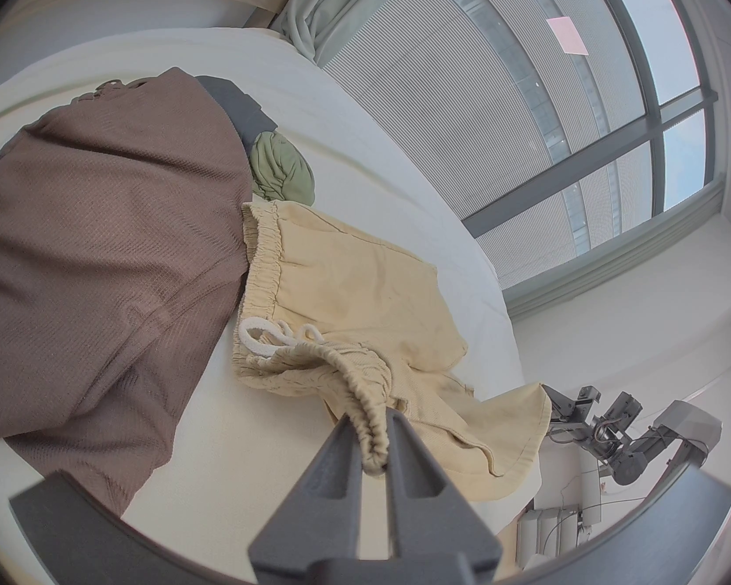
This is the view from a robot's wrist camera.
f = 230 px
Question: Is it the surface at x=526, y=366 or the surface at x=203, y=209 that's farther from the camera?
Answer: The surface at x=526, y=366.

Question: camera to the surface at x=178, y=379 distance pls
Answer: 5.3 in.

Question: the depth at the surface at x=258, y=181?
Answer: 10.1 in.

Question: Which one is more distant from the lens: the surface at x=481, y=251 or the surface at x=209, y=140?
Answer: The surface at x=481, y=251.

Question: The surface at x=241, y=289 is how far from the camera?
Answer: 7.6 in.

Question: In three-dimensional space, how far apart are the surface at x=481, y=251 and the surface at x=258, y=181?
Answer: 57.0 in.

